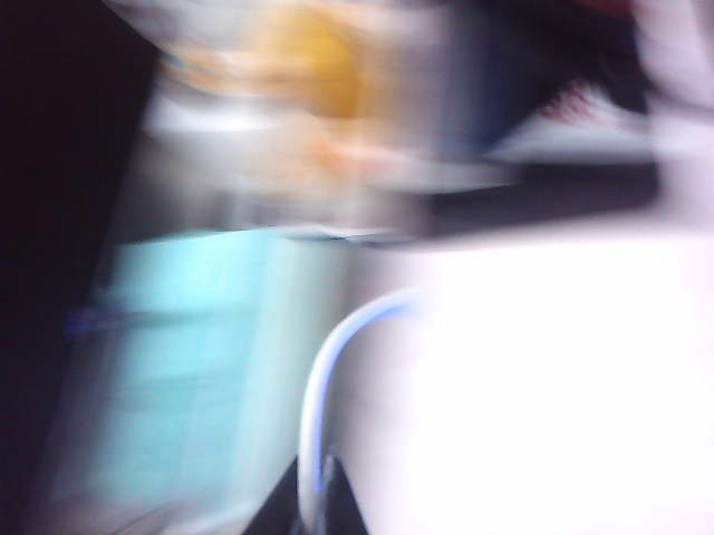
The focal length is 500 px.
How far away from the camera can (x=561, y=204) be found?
435mm

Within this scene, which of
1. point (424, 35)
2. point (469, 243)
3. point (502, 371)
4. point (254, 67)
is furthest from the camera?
point (424, 35)

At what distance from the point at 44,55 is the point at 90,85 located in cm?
3.4

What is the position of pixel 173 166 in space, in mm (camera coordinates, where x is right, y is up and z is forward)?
(-231, 123, 609)

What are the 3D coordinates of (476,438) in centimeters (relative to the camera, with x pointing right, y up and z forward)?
(8.5, -13.1, 39.2)

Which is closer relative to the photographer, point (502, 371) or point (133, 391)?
point (502, 371)

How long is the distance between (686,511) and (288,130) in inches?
18.65

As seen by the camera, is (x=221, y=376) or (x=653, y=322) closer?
(x=653, y=322)

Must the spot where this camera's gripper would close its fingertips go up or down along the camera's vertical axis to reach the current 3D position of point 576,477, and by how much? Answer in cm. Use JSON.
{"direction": "down", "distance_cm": 10.4}

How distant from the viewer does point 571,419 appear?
1.189 feet

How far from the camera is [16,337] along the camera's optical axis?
0.310 meters

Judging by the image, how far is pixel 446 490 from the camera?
388mm

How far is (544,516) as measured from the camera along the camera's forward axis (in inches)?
13.61

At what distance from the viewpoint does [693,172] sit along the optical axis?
1.280 ft

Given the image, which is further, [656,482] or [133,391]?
[133,391]

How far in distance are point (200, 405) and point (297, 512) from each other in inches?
14.76

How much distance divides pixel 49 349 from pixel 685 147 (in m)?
0.482

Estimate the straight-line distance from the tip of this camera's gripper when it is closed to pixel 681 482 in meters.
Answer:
0.314

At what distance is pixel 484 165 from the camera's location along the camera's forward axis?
0.480m

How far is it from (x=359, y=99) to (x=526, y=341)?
0.296 m

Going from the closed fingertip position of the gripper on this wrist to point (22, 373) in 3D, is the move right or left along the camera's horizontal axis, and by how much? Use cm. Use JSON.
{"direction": "left", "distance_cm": 20.1}

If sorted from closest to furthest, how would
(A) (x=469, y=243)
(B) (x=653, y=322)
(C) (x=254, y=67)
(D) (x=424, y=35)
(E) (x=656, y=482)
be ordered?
(E) (x=656, y=482)
(B) (x=653, y=322)
(A) (x=469, y=243)
(C) (x=254, y=67)
(D) (x=424, y=35)

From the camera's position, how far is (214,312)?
1.526 ft

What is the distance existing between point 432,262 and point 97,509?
36.8cm

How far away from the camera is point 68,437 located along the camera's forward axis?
32.9 centimetres

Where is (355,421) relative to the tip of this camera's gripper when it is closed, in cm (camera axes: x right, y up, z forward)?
(-0.1, -9.9, 35.8)

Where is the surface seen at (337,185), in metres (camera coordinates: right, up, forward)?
(-0.028, 0.080, 0.483)
